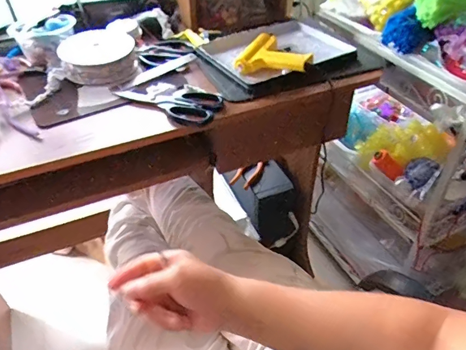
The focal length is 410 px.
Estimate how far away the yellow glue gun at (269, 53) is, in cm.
71.8
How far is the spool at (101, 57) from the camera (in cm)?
70.0
